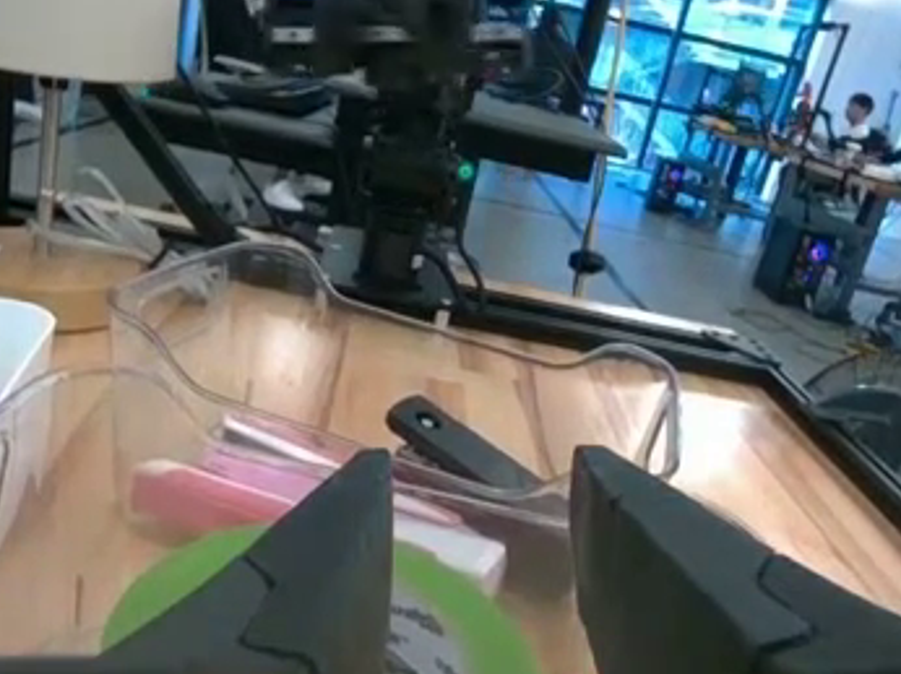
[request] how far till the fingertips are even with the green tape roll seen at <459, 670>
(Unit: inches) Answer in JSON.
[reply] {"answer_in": 3.7}
